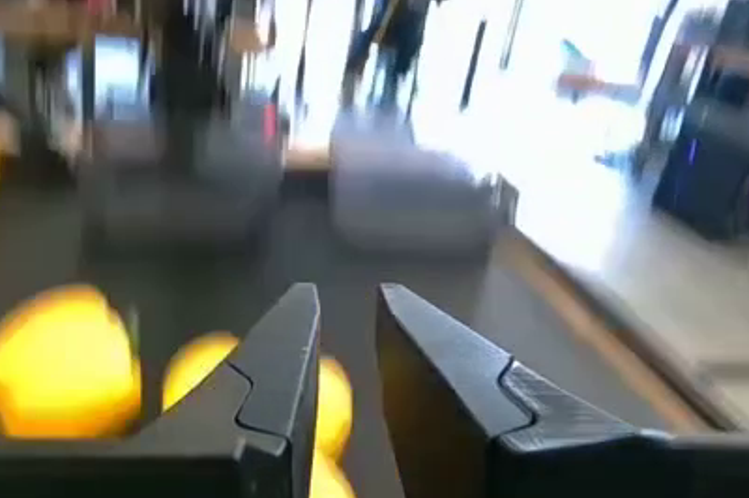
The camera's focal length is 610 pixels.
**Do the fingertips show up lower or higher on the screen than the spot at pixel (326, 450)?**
higher

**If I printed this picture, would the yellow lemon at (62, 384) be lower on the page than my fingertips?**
yes

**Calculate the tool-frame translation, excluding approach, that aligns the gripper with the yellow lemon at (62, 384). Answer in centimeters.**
13.9 to the left; 14.3 down

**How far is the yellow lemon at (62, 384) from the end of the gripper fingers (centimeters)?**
26.3

